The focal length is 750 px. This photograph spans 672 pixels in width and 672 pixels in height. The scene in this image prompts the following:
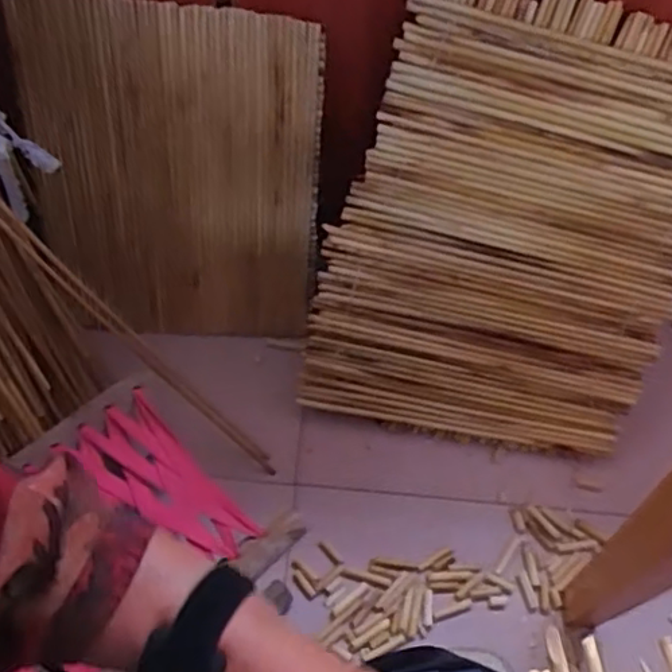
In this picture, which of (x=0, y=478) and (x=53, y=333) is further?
(x=53, y=333)

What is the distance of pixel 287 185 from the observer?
0.97 metres

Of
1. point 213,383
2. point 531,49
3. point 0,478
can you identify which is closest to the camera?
point 0,478

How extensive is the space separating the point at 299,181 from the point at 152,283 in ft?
0.83

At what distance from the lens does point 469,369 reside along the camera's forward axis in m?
0.95

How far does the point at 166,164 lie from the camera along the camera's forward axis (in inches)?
37.86

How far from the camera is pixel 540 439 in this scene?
974 mm

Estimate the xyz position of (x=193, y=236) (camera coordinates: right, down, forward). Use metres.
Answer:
(-0.193, -0.135, 1.009)

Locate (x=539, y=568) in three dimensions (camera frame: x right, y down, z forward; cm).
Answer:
(24.1, 27.6, 89.8)

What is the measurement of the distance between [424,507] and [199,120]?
21.98 inches

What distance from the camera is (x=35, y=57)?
873 millimetres

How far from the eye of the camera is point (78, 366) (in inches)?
34.16

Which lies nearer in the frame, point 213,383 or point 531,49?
point 531,49

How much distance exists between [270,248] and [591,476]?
51.6 cm

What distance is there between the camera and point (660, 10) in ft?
2.75

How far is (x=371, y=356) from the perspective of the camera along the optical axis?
37.53 inches

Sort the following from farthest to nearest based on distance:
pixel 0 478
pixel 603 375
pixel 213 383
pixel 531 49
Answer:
pixel 213 383 → pixel 603 375 → pixel 531 49 → pixel 0 478

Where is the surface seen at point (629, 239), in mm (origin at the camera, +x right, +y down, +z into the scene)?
(340, -112, 865)

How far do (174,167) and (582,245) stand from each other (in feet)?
1.70

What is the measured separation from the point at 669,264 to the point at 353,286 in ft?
1.22

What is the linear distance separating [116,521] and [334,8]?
2.323 ft

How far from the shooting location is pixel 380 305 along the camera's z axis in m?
0.92

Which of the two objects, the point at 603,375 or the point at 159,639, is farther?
the point at 603,375
